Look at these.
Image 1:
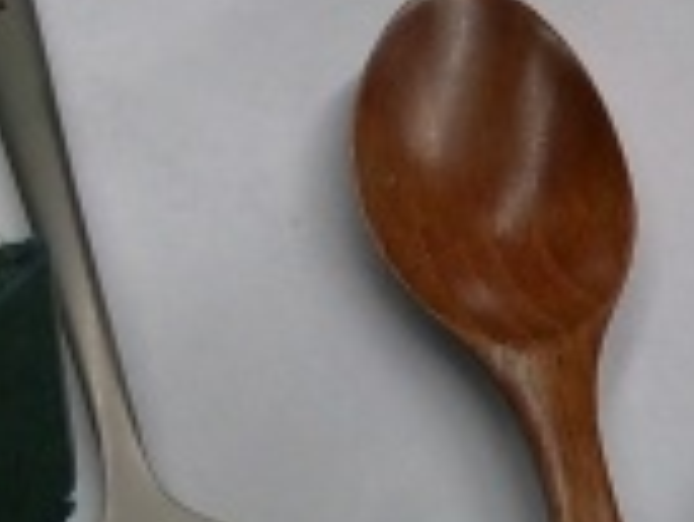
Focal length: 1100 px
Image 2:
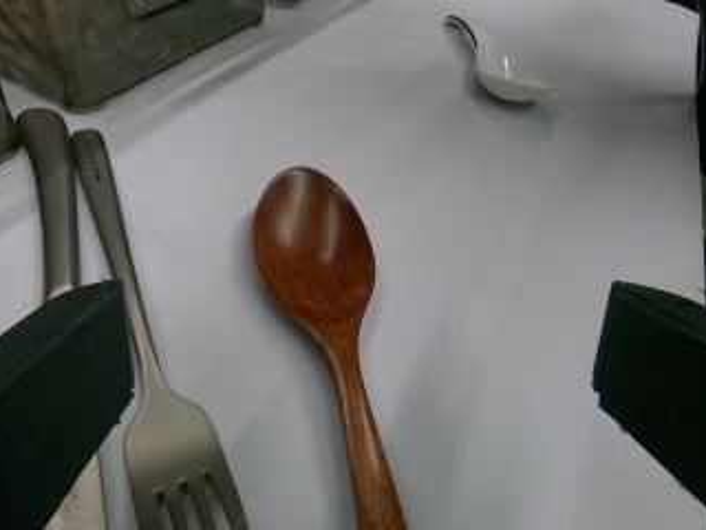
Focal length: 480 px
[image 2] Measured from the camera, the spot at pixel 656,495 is 6 in away.
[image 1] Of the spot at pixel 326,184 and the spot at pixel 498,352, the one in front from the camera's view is the spot at pixel 498,352.
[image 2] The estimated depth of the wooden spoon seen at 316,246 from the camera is 7 in.
